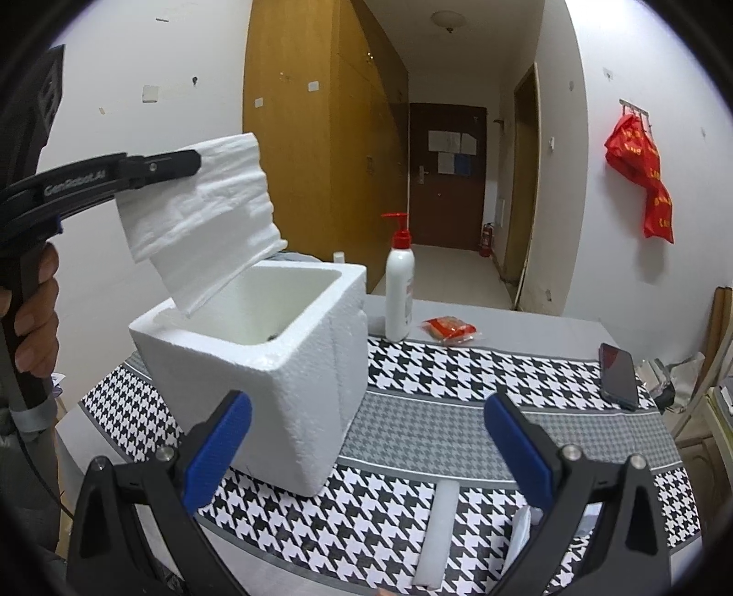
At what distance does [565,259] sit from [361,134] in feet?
4.944

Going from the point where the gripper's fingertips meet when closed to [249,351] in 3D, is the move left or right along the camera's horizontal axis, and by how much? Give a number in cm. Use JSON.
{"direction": "left", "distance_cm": 7.0}

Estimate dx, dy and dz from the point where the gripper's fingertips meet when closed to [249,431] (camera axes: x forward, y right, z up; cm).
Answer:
(4.9, -8.6, -5.0)

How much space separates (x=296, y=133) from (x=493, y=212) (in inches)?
117.99

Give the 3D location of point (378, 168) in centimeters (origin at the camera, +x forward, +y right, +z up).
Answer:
(215.6, 9.8, 121.9)

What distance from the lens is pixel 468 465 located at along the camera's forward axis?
0.809 feet

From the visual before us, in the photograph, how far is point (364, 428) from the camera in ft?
0.985

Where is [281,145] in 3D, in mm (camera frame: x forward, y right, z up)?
(1327, -478, 936)

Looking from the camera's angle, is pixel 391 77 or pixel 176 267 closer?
pixel 176 267

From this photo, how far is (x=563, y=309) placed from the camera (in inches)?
46.64

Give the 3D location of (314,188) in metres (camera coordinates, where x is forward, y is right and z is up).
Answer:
(1.403, -0.285, 0.673)

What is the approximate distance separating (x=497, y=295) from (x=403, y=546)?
2558mm

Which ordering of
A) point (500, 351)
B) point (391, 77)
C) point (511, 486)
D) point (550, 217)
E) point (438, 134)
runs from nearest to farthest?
point (511, 486)
point (500, 351)
point (550, 217)
point (391, 77)
point (438, 134)

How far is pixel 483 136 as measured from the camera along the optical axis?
2941mm

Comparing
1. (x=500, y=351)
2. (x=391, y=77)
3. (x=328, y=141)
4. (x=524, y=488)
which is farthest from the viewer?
(x=391, y=77)

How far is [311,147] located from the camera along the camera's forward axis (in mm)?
1295

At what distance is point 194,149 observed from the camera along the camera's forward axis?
141 mm

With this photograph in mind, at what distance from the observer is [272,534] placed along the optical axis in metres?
0.180

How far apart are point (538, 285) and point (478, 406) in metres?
1.670

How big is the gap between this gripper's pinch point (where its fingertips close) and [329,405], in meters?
0.105

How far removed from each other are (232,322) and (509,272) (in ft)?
9.357

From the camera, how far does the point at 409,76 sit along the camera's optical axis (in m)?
2.802

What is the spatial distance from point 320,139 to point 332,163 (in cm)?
15.3

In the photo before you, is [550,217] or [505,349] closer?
[505,349]

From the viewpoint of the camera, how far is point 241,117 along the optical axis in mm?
1276

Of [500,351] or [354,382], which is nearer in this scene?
[354,382]

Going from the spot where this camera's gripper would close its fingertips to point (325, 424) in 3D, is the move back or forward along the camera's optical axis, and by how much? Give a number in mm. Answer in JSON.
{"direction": "forward", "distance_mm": 84}
